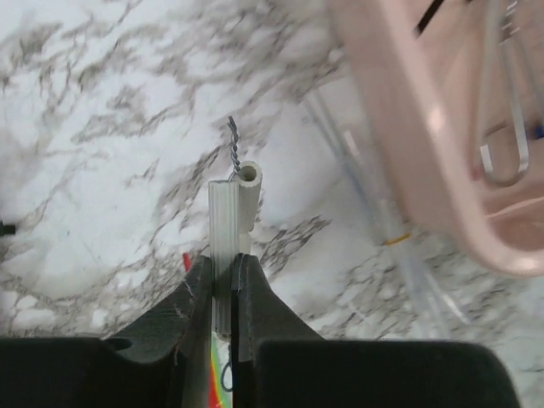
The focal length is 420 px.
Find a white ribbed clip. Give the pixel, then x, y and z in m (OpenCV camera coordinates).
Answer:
(233, 212), at (-0.013, 0.003, 0.142)

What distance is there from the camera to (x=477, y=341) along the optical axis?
0.337 m

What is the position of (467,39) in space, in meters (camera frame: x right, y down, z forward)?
(0.157, -0.132, 0.345)

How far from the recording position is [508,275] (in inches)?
7.70

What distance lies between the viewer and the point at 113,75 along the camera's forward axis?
340 millimetres

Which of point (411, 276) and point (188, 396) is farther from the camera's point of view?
point (411, 276)

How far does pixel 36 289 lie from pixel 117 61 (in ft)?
0.653

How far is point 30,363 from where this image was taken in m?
0.032

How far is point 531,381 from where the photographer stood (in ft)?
1.104

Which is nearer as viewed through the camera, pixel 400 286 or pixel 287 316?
pixel 287 316

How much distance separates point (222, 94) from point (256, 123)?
0.037 metres

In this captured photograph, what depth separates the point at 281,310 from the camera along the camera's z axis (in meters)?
0.093

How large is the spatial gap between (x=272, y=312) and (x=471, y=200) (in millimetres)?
140

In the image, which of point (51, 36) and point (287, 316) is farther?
point (51, 36)

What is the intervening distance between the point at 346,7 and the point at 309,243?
17.3cm

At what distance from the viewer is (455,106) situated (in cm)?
34.3

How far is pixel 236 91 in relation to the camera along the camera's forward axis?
1.123 ft

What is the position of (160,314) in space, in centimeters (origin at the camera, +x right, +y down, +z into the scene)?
(-2.4, 2.4, 8.9)
